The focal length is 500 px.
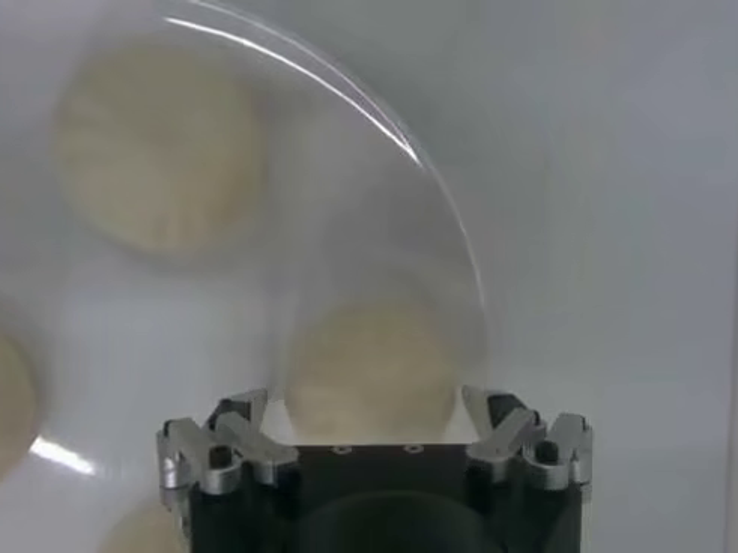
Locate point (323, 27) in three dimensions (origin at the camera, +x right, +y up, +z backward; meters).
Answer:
(-0.022, 0.117, -0.233)

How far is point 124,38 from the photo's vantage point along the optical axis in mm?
192

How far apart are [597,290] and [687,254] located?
68 millimetres

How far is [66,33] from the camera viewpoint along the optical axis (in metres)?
0.186

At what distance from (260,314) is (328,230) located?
50mm

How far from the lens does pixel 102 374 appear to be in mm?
202

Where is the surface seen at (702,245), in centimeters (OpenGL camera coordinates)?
(20.0, 1.8, -30.6)

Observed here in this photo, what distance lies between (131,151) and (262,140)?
53 mm

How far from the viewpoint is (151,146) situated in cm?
19.8

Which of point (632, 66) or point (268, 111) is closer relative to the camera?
point (268, 111)

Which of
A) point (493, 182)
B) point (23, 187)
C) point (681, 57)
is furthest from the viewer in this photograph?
point (681, 57)

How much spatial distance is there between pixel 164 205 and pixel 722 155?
32.0 cm

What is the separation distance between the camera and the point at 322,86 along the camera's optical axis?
0.216 meters

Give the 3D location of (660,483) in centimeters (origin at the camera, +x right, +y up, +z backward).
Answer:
(17.5, -12.4, -30.2)

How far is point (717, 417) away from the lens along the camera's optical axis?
1.031 feet

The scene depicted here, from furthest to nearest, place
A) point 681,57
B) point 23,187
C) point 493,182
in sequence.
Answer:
point 681,57
point 493,182
point 23,187

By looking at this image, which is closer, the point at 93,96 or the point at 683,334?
the point at 93,96

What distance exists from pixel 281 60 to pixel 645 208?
8.63 inches

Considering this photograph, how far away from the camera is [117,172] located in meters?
0.196

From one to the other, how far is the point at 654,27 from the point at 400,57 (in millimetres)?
159

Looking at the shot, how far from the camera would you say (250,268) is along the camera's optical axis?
0.725 feet

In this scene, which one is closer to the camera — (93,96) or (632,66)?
(93,96)

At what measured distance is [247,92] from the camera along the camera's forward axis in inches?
8.13
